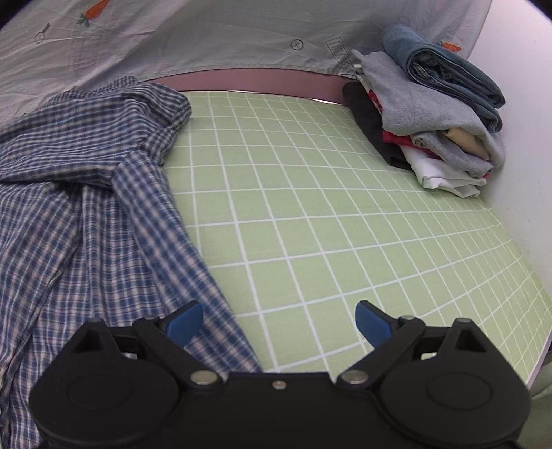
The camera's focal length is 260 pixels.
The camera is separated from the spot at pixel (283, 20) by 39 cm.
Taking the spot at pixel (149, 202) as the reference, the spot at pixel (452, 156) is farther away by 17 cm.
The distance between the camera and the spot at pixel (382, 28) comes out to 41 cm.
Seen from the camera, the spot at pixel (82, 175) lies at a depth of 19 cm.
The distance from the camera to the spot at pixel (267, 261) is 23 cm.
